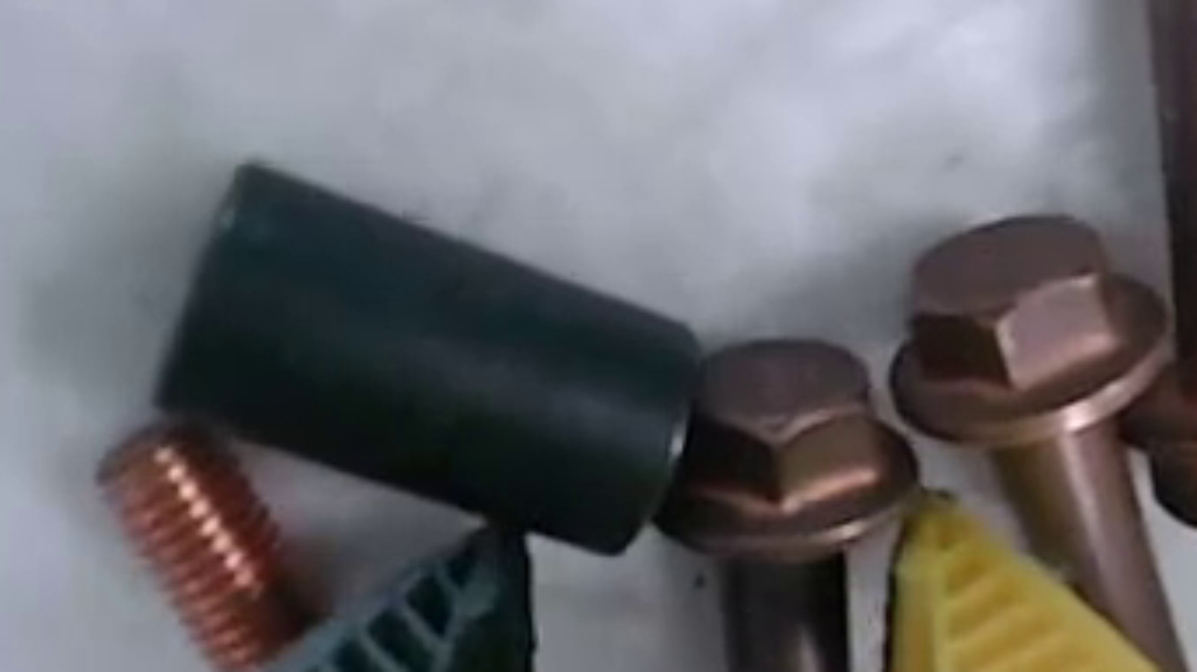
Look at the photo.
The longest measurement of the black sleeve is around 0.036 m.
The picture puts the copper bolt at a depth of 0.126 m.
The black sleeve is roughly 0.019 m across.
